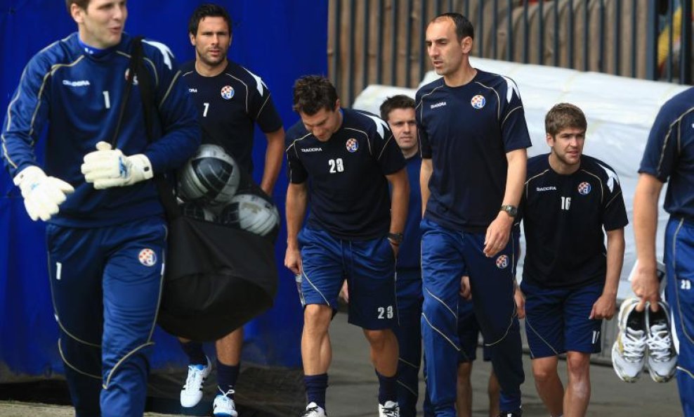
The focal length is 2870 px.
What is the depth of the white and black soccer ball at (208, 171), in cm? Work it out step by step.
Opposite edges: (177, 178), (240, 178)
True size ≈ 27.0 cm
Size in pixels = 240 - 177 = 63 px
Distance = focal length · true size / size in pixels = 2870 · 27.0 / 63 = 1230.0 cm
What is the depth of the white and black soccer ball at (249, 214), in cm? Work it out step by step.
Opposite edges: (225, 205), (278, 226)
True size ≈ 24.4 cm
Size in pixels = √((278 - 225)² + (226 - 205)²) = 57 px
Distance = focal length · true size / size in pixels = 2870 · 24.4 / 57 = 1228.6 cm
